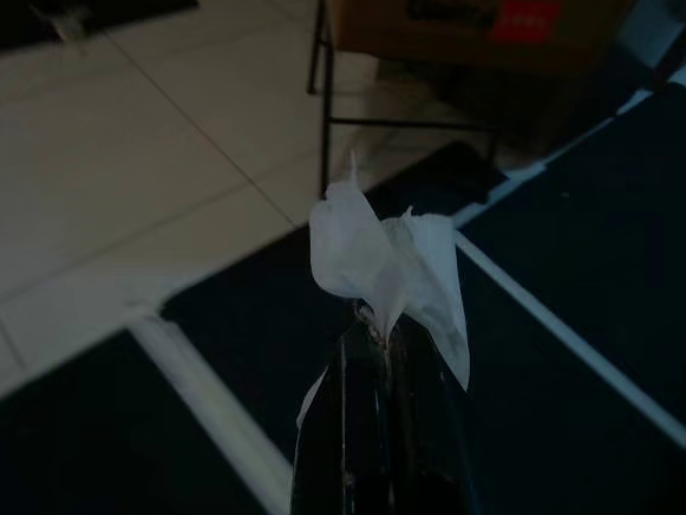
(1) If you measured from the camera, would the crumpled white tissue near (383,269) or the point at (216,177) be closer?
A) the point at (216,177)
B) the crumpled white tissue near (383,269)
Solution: B)
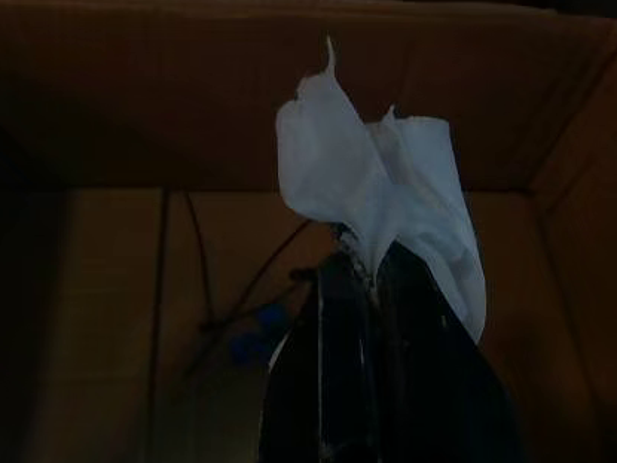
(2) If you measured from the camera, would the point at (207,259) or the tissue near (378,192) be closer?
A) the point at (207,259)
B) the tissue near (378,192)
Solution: B)
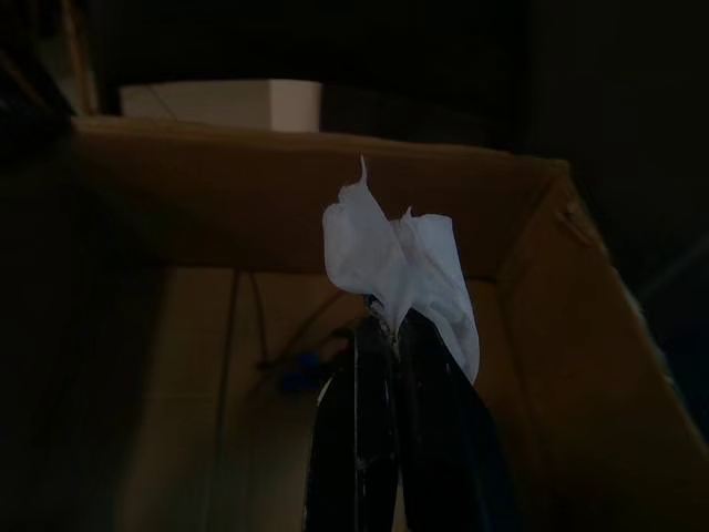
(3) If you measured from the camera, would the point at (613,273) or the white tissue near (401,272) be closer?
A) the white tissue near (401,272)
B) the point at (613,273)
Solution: A)
